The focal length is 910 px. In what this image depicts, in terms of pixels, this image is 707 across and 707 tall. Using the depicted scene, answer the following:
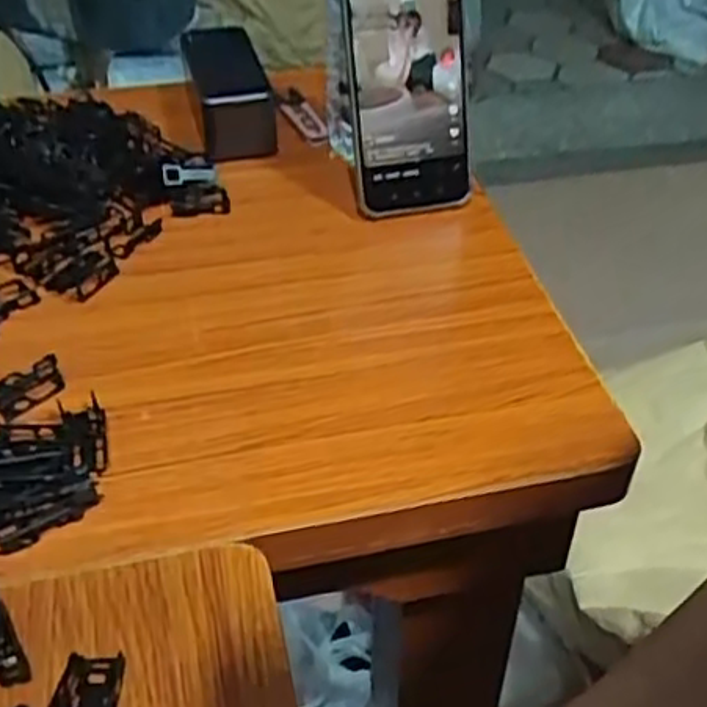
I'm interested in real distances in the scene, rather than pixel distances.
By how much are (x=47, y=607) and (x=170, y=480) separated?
85 millimetres

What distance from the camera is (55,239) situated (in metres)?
0.580

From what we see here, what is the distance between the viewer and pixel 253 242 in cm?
59.5

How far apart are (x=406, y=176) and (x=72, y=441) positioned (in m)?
0.286

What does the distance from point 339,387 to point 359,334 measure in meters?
0.048

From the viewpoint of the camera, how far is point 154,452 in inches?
18.12

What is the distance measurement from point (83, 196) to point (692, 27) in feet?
6.509

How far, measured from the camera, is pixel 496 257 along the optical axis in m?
0.589

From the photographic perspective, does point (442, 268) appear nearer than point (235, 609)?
No

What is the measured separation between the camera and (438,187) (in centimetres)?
62.0

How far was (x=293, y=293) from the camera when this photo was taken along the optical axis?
1.829 ft

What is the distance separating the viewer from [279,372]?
0.503 meters

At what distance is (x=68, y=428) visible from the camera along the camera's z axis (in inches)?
18.31

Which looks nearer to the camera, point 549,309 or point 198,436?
point 198,436

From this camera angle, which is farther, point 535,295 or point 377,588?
point 535,295

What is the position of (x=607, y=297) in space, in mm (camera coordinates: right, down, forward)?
(514, -114, 1831)

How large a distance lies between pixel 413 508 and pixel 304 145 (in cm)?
34.9

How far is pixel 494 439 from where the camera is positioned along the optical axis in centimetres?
46.6

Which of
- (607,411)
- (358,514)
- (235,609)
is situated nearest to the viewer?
(235,609)

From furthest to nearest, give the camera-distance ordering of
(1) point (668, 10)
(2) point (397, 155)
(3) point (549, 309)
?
(1) point (668, 10), (2) point (397, 155), (3) point (549, 309)

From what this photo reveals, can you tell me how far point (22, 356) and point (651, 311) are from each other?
5.139 feet

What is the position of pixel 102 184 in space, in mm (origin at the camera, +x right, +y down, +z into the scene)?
(-166, -112, 620)

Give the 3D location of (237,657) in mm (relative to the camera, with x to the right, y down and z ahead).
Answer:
(-48, 127, 373)
